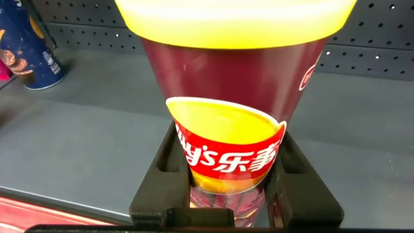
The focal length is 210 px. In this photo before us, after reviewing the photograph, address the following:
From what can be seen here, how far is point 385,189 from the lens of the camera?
22.7 centimetres

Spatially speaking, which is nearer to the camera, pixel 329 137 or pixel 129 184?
pixel 129 184

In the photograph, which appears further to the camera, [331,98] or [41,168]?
[331,98]

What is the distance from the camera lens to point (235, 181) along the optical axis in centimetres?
7.7

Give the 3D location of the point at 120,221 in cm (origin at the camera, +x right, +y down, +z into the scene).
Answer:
(-8.7, 10.3, 21.3)

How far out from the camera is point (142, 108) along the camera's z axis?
1.023ft

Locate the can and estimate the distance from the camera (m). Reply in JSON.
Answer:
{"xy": [226, 84], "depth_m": 0.047}

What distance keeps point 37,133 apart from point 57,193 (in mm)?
109

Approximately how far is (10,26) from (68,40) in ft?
0.504

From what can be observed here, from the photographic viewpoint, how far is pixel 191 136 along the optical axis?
65 mm

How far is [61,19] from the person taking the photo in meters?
0.403

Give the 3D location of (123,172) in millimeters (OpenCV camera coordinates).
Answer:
(-94, 62, 236)

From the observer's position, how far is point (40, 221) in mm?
212

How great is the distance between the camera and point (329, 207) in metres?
0.068

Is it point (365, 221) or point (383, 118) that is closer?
point (365, 221)

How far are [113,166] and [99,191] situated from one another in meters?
0.030

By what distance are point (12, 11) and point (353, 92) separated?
494mm

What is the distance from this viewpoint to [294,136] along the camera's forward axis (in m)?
0.275
